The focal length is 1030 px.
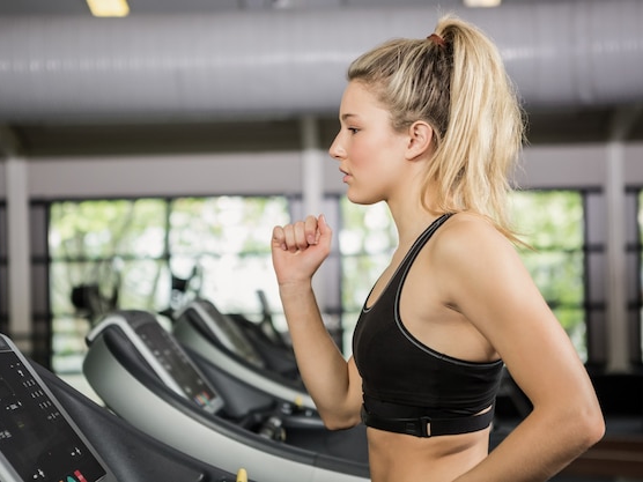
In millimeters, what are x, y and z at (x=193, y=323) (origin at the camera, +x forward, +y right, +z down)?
(2973, -370, 238)

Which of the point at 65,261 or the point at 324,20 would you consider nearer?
the point at 324,20

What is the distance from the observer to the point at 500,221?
107 centimetres

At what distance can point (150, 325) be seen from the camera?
2.12m

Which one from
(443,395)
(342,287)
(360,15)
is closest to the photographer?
(443,395)

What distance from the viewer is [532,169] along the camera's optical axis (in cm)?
963

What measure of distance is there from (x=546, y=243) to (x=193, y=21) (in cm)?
580

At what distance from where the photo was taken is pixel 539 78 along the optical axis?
14.2 feet

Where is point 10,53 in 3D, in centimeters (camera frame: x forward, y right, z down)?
(448, -136, -82)

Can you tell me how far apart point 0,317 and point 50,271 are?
0.65 meters

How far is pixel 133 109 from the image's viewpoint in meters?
4.64

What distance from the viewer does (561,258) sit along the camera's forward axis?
952 cm

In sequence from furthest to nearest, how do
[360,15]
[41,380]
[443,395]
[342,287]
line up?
[342,287] → [360,15] → [41,380] → [443,395]

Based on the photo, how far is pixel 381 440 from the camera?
1.12 metres

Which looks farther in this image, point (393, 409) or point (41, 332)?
point (41, 332)

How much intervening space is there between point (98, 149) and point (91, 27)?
552 cm

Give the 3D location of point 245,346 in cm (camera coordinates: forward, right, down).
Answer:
(347, -26, 36)

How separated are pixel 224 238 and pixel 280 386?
275 inches

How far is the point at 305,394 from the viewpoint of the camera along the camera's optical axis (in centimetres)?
280

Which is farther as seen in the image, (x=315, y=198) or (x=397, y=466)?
(x=315, y=198)

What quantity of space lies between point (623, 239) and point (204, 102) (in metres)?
5.93

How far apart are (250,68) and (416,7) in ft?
2.57

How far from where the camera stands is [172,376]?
2105 mm
